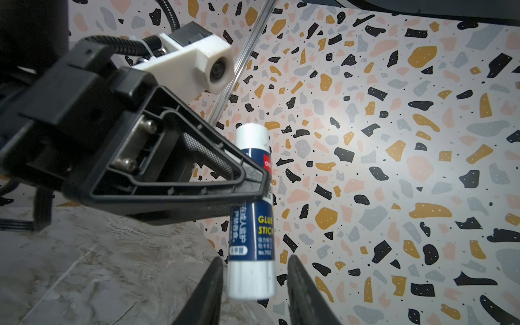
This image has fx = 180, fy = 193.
Operator: How far is the blue glue stick from me, looking through this camera?
Robot: 0.096 meters
Operator: Before approaching the blue glue stick, how far must I move horizontally and vertically to be lined up?
Robot: right 0.001 meters, up 0.021 meters
